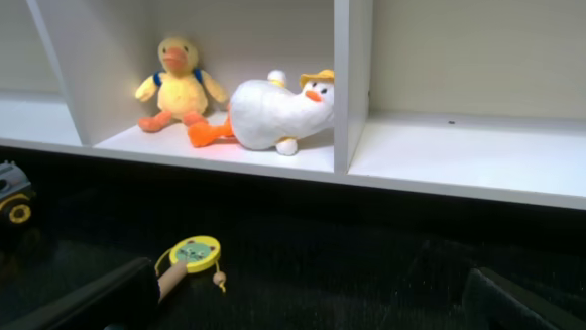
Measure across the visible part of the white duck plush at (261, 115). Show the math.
Real size ≈ 7.4 cm
Edges: (261, 81), (261, 149)
Size in pixels = 149 - 81 = 68 px
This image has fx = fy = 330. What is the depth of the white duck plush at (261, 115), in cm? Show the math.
Distance from the camera = focal length · real size / size in pixels = 330 · 7.4 / 68 = 35.9 cm
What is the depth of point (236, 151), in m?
0.37
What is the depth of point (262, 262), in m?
0.34
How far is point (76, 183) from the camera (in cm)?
50.1
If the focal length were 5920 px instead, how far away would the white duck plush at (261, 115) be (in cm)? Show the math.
Distance from the camera = focal length · real size / size in pixels = 5920 · 7.4 / 68 = 644.2 cm
